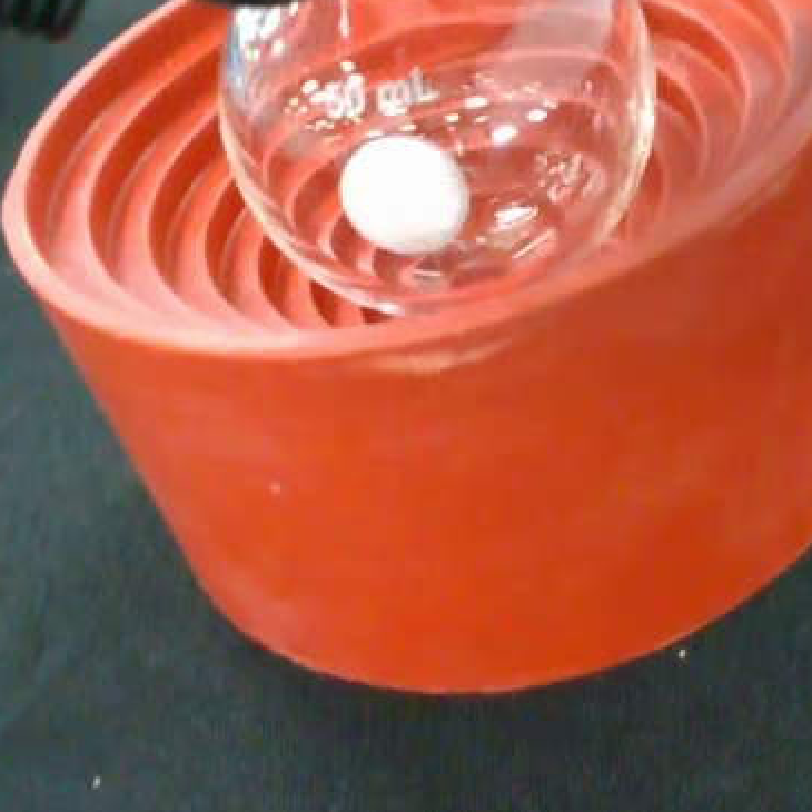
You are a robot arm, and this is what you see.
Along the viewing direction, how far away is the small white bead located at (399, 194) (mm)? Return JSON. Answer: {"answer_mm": 138}
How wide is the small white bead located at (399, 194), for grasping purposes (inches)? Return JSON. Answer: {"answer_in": 0.5}
